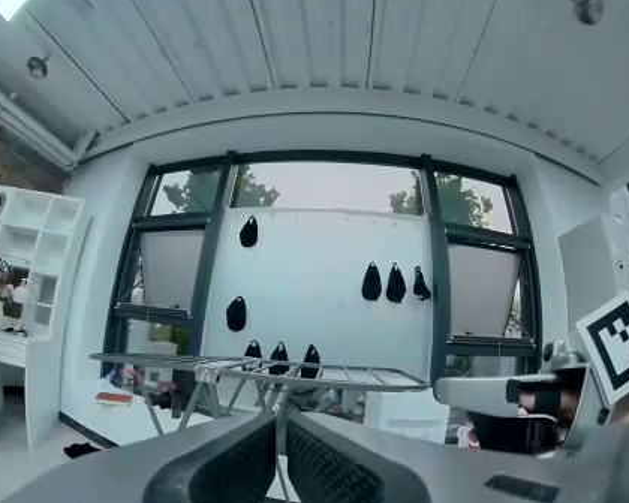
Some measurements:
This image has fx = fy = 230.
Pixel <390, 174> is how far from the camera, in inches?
75.9 inches
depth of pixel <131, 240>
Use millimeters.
1681 millimeters
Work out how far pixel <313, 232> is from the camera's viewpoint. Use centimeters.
170.8 centimeters
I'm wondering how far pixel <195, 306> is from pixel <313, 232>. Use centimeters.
101.9 centimeters
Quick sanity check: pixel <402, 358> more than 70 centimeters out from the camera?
Yep
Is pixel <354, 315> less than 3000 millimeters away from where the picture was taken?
Yep
